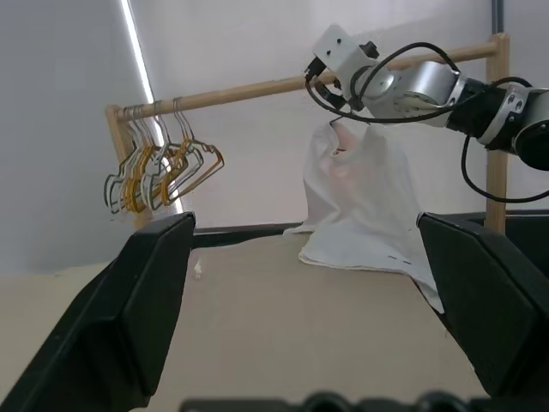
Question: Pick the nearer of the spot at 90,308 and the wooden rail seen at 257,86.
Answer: It's the spot at 90,308.

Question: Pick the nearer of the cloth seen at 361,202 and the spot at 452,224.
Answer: It's the spot at 452,224.

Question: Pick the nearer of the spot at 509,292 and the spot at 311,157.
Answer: It's the spot at 509,292.

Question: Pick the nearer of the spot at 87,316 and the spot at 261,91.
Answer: It's the spot at 87,316.

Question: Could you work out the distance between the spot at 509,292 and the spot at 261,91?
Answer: Somewhere around 66.8 centimetres.

